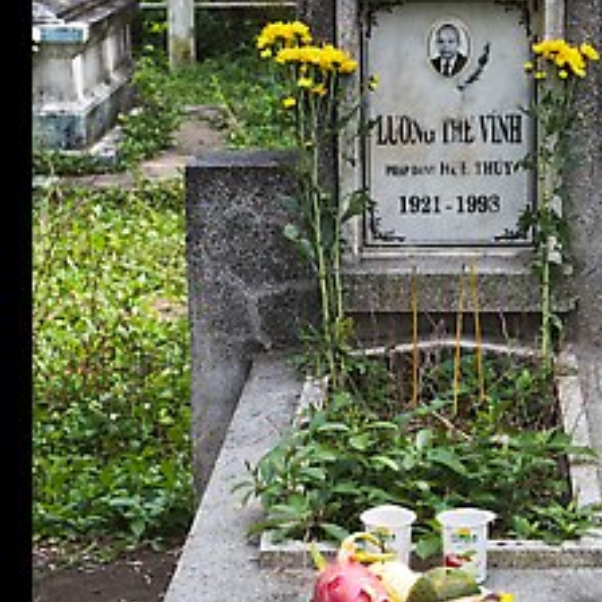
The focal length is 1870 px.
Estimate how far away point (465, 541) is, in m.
3.879
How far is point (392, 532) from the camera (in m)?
3.934
